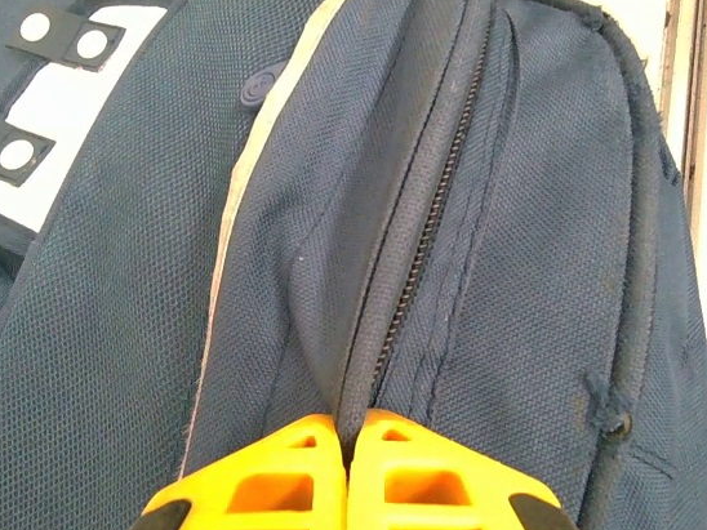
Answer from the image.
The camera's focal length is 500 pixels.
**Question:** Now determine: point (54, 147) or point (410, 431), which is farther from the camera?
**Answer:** point (54, 147)

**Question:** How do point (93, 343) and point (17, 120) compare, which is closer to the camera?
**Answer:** point (93, 343)

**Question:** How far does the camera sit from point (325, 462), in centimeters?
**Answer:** 7.2

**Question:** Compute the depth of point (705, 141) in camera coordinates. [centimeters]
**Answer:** 28.5

